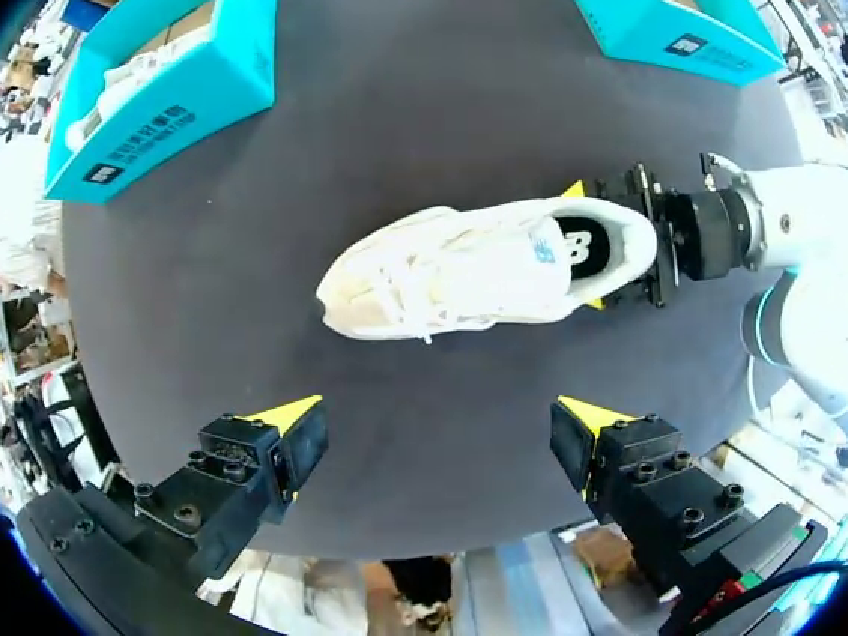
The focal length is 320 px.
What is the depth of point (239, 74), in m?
0.204
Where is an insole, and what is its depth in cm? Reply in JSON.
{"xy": [585, 236], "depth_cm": 27.3}
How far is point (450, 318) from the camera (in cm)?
22.8
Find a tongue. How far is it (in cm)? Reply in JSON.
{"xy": [511, 271], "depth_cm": 22.3}
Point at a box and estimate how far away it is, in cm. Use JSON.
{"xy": [218, 83], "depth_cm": 20.0}
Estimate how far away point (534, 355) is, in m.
0.324
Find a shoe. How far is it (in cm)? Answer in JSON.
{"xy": [441, 271], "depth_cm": 22.6}
